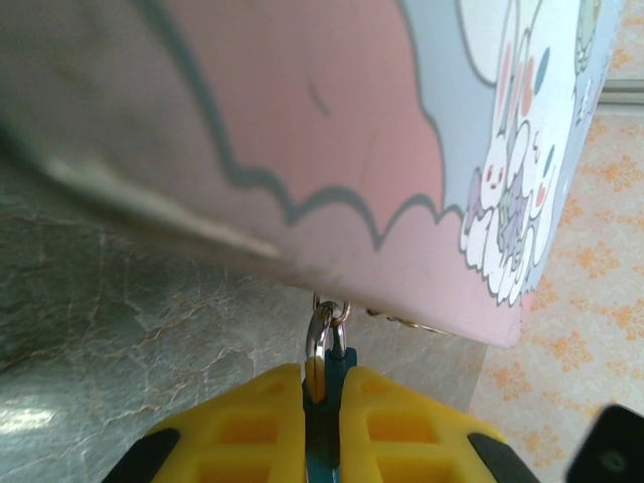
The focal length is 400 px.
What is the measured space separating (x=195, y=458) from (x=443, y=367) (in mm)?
352

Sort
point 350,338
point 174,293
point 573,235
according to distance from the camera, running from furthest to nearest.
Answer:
point 573,235
point 350,338
point 174,293

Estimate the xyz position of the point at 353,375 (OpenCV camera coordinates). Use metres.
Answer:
(0.008, 0.029, 0.086)

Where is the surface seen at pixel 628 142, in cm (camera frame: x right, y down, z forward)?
(48.6, -15.6, 61.2)

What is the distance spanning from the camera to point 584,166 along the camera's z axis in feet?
2.083

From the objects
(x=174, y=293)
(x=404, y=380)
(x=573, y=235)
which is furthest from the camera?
(x=573, y=235)

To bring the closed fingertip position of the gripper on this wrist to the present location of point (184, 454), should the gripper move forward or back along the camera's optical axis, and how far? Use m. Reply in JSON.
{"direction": "back", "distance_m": 0.035}

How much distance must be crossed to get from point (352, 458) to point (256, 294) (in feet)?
0.272

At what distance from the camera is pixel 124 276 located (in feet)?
0.312

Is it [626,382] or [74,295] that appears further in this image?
[626,382]

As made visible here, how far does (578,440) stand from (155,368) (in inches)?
25.31

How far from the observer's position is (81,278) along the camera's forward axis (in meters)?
0.087

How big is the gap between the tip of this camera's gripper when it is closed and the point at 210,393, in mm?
53

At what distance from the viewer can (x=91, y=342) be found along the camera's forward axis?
0.092m

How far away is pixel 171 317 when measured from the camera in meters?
0.109

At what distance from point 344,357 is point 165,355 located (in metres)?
0.054

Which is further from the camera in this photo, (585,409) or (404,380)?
(585,409)

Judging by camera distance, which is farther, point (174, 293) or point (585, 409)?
point (585, 409)

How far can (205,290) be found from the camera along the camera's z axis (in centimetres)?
11.7

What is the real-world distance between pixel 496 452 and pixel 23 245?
9.1 centimetres

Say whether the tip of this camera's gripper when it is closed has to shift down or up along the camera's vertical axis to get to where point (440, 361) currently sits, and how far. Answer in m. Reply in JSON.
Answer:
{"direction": "down", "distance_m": 0.073}

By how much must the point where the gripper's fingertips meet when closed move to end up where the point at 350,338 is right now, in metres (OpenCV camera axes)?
(0.016, 0.014, 0.107)

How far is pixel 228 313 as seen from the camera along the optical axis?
0.416ft

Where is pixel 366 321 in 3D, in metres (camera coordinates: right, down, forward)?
(0.027, 0.042, 0.211)

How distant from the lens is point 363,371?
88mm

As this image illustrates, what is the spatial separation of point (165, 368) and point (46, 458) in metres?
0.032

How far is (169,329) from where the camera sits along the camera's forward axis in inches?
4.31
